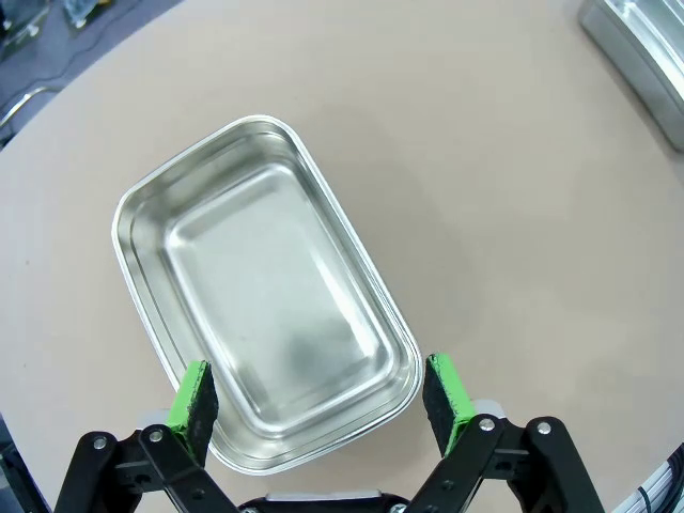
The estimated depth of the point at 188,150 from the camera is 20.9 centimeters.
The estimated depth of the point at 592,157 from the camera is 24.9 centimeters.
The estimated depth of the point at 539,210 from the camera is 24.8 centimeters.
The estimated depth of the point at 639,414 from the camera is 22.7 centimeters.
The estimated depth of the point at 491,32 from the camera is 26.5 centimeters.
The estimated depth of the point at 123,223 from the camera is 21.3 centimeters.
